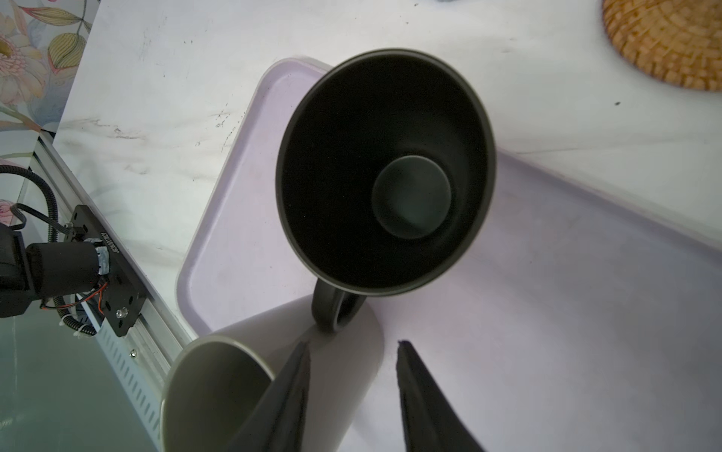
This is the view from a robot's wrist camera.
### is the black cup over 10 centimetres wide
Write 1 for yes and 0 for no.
0

